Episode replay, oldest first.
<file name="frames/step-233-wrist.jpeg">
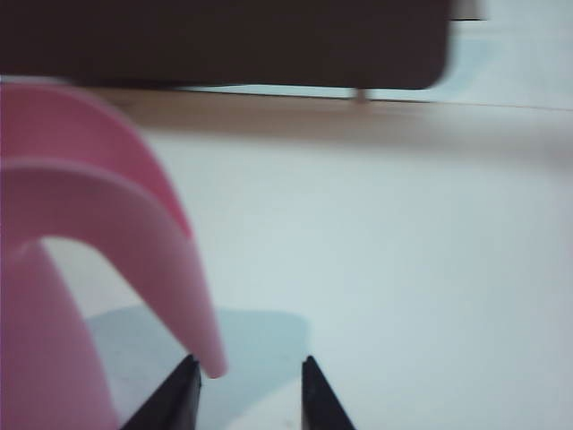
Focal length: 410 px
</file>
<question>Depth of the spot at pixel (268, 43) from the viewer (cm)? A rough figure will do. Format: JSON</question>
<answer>{"result_cm": 49}</answer>
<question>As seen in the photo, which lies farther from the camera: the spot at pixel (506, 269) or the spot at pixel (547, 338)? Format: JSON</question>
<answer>{"result": "spot at pixel (506, 269)"}</answer>
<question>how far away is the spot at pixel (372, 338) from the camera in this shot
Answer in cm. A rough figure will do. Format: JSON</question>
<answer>{"result_cm": 28}</answer>
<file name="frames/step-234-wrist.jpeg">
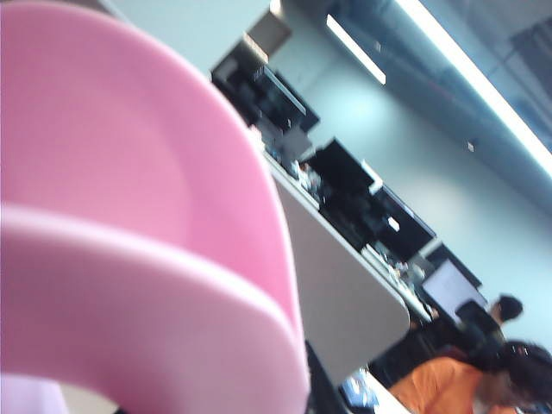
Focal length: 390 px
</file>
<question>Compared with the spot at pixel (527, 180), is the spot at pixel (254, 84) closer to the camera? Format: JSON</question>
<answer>{"result": true}</answer>
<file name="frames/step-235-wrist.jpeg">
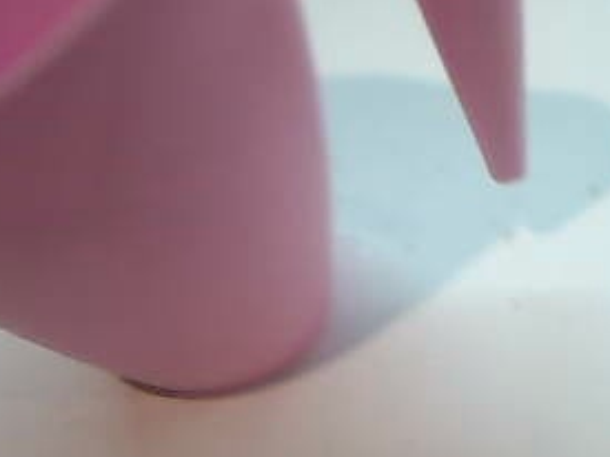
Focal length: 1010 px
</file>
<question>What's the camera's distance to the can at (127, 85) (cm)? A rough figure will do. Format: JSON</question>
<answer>{"result_cm": 22}</answer>
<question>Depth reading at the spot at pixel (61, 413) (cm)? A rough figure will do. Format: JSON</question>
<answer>{"result_cm": 40}</answer>
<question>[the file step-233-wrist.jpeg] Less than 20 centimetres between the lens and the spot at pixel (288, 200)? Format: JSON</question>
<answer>{"result": false}</answer>
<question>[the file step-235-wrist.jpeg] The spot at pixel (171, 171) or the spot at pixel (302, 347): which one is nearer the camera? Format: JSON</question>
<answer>{"result": "spot at pixel (171, 171)"}</answer>
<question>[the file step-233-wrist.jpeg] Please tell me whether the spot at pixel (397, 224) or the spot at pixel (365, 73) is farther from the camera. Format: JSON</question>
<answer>{"result": "spot at pixel (365, 73)"}</answer>
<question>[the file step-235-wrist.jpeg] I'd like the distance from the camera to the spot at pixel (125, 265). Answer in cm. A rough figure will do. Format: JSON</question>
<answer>{"result_cm": 27}</answer>
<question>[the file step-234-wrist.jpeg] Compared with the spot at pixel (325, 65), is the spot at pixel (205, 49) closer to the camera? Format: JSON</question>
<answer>{"result": true}</answer>
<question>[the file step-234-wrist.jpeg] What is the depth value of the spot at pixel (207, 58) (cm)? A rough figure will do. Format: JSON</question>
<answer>{"result_cm": 239}</answer>
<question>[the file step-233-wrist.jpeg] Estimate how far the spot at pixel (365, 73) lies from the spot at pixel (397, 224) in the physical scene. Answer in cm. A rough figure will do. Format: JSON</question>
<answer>{"result_cm": 21}</answer>
